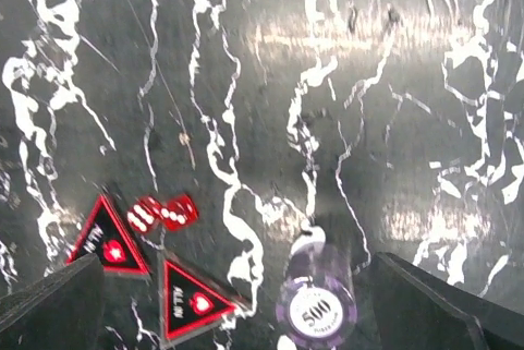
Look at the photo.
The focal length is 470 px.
Fingertips to the red triangle at (106, 240), what's the distance, in cm? Roughly is fine. Just the number. Answer: 19
